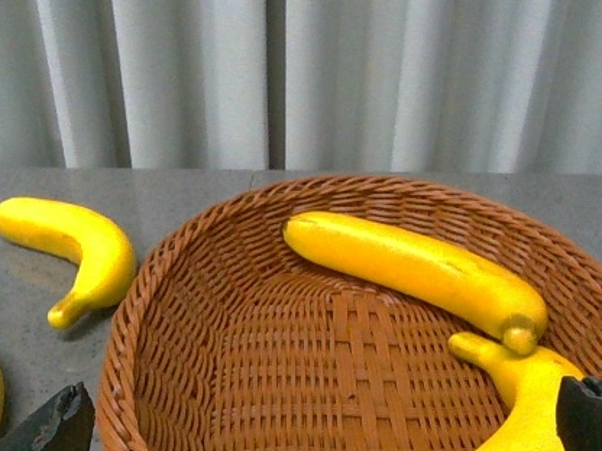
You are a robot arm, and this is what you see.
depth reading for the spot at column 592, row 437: 9.2 cm
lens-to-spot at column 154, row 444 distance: 22.9 cm
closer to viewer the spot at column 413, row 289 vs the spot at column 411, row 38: The spot at column 413, row 289
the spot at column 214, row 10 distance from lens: 58.6 cm
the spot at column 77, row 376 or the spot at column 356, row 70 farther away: The spot at column 356, row 70
